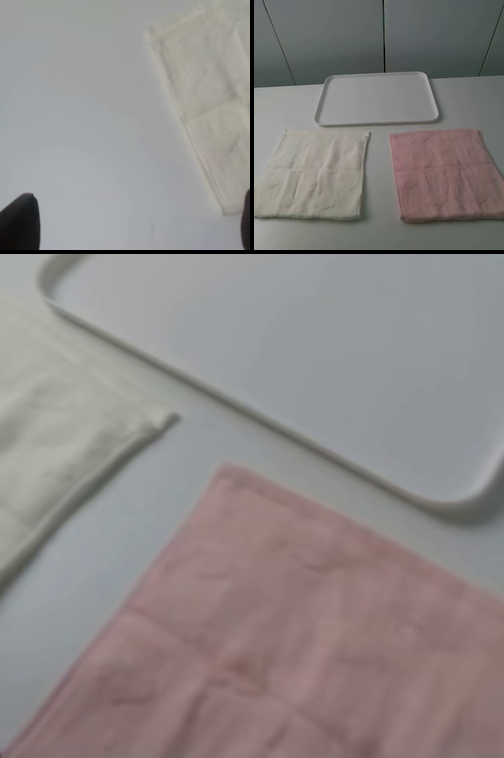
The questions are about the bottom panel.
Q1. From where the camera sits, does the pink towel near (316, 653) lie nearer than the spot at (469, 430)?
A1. yes

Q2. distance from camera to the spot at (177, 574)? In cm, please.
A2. 41.2cm or so.

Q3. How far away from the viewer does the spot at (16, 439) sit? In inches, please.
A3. The camera is 18.3in from the spot at (16, 439).

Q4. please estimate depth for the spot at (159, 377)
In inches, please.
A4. I'd say 19.1in.

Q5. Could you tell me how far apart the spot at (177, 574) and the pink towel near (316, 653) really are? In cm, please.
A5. I get 9.1cm.

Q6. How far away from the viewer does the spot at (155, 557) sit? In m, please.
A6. The depth is 0.421m.

